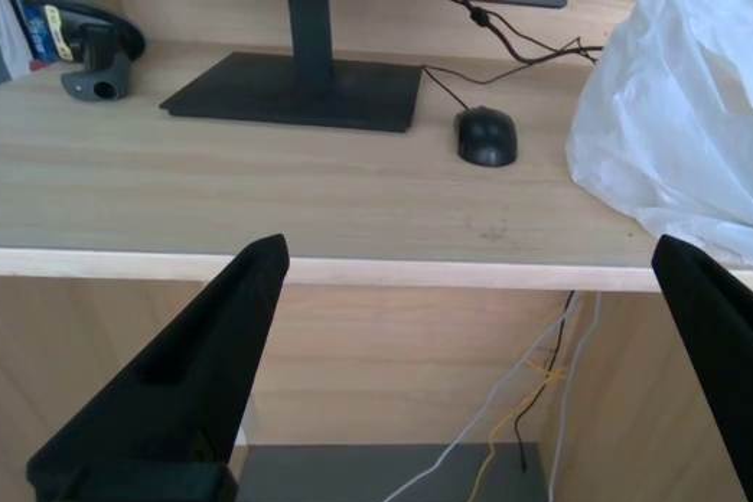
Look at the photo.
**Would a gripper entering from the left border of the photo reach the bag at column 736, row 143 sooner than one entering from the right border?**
no

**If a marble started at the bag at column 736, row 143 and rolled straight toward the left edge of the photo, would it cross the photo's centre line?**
yes

